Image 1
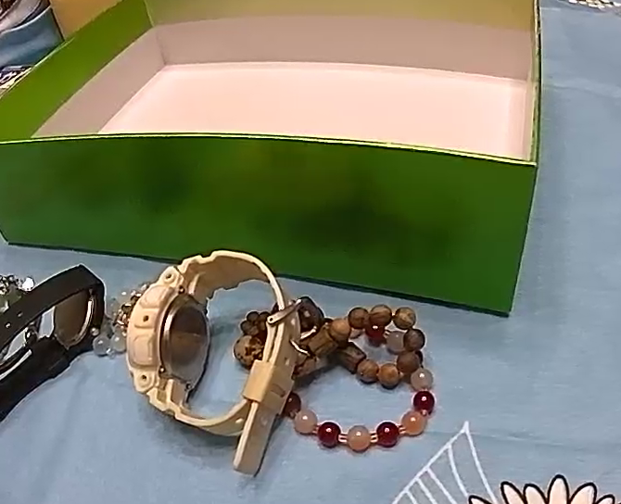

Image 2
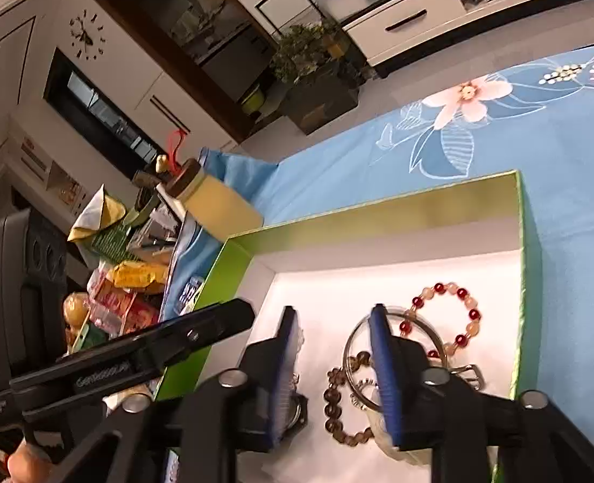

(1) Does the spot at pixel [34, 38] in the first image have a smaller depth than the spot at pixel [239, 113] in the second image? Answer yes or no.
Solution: yes
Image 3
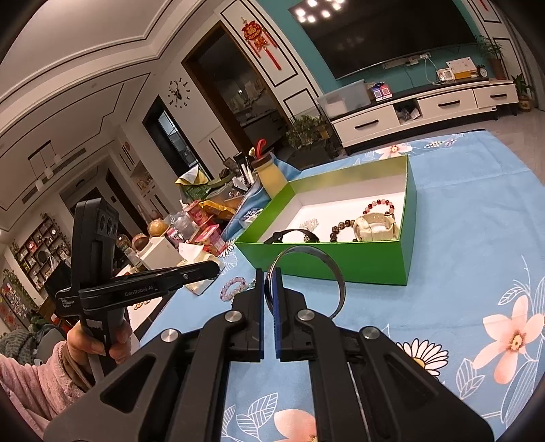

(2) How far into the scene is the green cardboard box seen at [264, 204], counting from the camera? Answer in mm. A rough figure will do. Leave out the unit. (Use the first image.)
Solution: 218
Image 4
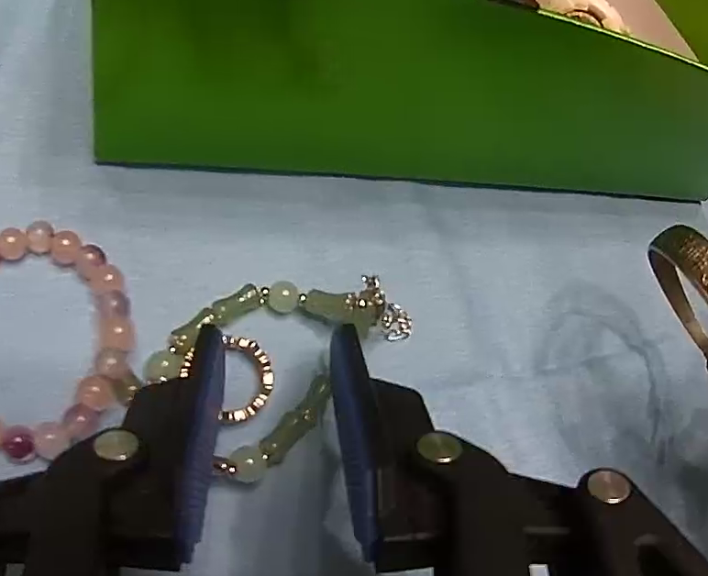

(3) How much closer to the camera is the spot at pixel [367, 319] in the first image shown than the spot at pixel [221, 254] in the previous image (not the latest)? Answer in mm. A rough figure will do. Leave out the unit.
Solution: 321
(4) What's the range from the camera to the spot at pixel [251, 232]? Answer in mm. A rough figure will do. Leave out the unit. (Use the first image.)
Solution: 233
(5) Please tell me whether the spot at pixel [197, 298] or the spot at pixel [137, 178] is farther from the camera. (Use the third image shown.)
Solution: spot at pixel [137, 178]
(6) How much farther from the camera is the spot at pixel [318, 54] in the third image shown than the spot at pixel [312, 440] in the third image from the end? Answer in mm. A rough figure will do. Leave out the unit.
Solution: 1328
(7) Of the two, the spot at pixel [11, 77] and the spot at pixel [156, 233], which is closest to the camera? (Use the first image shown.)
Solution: spot at pixel [156, 233]
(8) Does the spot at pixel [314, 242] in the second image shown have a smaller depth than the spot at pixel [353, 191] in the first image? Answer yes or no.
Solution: no
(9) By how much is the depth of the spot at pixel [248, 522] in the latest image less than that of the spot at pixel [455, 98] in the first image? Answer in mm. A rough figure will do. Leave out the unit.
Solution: 219
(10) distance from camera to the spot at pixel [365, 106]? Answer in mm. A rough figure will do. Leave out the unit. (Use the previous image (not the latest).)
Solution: 1483
